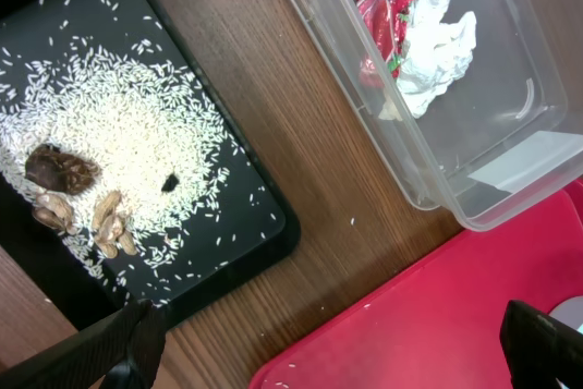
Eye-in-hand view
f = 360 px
[INFO] the black tray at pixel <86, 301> left-right relation to gripper: left
[INFO] jaw tips to the black tray forward along the gripper's axis: 15.3 cm
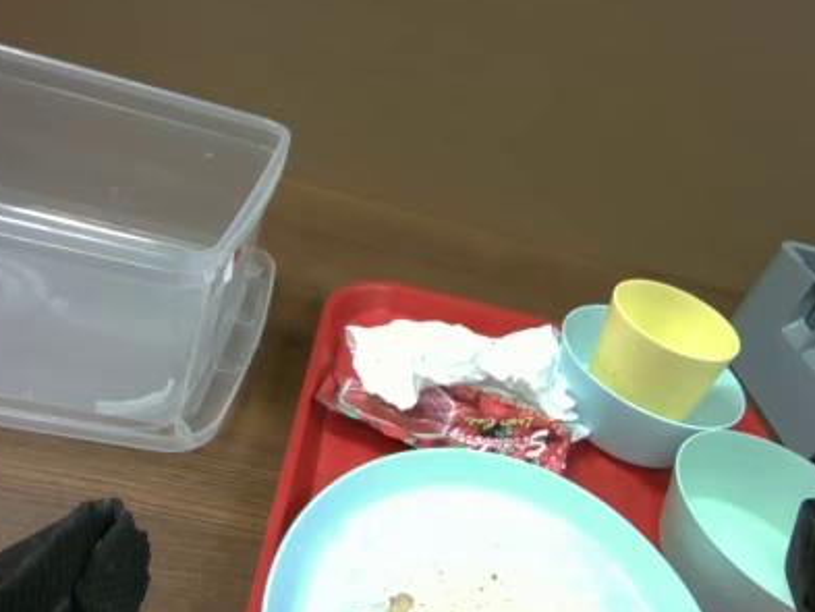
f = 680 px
[INFO] the mint-green bowl at pixel <741, 488> left-right relation to gripper: right
[INFO] jaw tips to the plate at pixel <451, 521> forward along the gripper's axis: 16.3 cm
